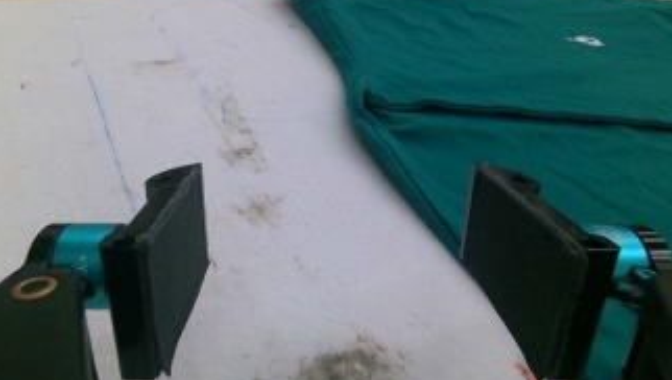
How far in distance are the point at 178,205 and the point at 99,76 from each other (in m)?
0.191

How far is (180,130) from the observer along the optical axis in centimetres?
20.8

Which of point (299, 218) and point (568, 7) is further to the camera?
point (568, 7)

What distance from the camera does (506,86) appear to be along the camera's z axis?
0.281 meters

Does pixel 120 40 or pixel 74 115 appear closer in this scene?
pixel 74 115

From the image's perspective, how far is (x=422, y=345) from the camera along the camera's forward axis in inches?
5.61

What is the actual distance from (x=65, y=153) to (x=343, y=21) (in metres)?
0.192

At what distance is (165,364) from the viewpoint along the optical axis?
76mm

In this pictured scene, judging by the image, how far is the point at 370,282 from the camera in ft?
0.517

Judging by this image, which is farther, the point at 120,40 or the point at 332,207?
the point at 120,40

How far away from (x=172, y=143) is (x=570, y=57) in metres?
0.284

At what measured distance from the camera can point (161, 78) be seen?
24.2 cm

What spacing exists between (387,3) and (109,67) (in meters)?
0.223

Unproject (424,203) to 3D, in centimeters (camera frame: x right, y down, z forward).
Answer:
(3.5, 0.6, 18.7)

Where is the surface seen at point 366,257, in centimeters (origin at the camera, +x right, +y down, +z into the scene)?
(1.1, 2.5, 16.6)

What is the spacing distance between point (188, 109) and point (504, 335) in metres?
0.171

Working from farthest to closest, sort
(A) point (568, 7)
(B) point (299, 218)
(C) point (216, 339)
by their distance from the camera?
(A) point (568, 7), (B) point (299, 218), (C) point (216, 339)

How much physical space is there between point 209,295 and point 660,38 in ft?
1.385

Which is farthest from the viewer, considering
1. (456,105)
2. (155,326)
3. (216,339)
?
(456,105)

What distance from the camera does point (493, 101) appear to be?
262 millimetres

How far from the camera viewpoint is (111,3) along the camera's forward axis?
1.025 feet

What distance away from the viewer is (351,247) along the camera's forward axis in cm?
16.9

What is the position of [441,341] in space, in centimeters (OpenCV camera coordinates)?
(3.3, 4.7, 14.5)
